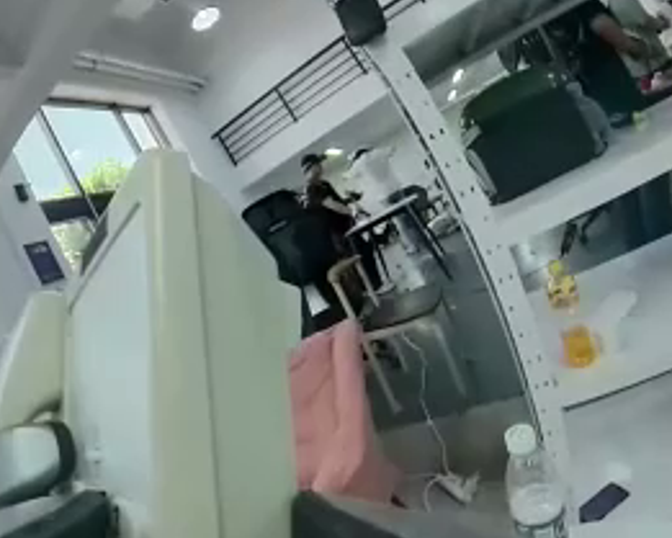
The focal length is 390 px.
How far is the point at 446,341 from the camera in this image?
1.604 metres

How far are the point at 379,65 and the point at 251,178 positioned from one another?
6919 mm

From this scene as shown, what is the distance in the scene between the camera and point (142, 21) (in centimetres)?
513.9

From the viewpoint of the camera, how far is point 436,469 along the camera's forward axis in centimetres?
157.9

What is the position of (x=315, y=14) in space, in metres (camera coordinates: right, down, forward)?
(-0.094, -4.331, 6.226)

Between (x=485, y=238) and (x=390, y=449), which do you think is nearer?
(x=485, y=238)

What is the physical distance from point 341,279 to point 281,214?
0.444m

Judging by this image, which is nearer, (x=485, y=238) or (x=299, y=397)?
(x=485, y=238)

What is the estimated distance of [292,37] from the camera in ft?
21.094

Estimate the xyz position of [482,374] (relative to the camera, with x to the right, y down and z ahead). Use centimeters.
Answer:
(65.6, 44.3, 173.2)

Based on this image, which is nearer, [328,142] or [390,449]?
[390,449]

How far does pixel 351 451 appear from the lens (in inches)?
41.32

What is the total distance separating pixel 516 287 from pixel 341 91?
6.708 metres

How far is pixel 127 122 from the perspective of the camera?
572.8 cm

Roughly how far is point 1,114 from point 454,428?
275.9 centimetres

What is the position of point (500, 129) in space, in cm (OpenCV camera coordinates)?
(38.6, -31.2, 90.8)

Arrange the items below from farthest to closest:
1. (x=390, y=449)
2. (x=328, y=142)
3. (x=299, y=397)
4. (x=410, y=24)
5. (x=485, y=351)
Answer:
(x=328, y=142), (x=485, y=351), (x=390, y=449), (x=299, y=397), (x=410, y=24)

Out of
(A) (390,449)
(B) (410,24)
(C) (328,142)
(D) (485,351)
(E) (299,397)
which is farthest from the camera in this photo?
(C) (328,142)

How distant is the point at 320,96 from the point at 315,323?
231.07 inches

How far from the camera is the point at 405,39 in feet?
2.373

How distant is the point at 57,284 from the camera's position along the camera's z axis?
310.9 cm

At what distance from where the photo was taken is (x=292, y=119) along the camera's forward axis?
706.6 centimetres

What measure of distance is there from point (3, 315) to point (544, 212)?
11.322 ft
